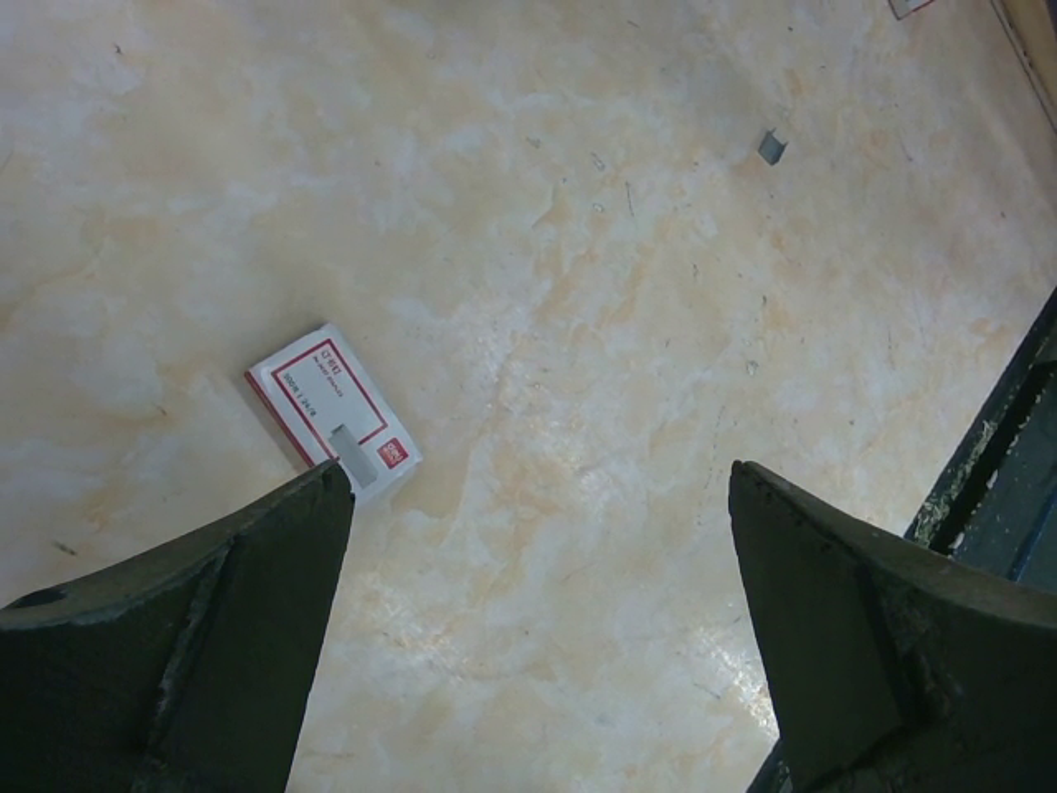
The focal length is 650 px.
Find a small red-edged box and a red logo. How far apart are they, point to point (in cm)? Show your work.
Small red-edged box: pixel (332, 412), depth: about 25.5 cm
Red logo: pixel (390, 453), depth: about 26.5 cm
Gap in the image plane: about 2.7 cm
Depth gap = 26.5 - 25.5 = 1.0 cm
Total distance = sqrt(gap in the image plane^2 + depth gap^2) = sqrt(2.7^2 + 1.0^2) = 2.9 cm
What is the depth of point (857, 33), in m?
0.455
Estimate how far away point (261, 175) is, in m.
0.265
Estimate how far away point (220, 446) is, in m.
0.248
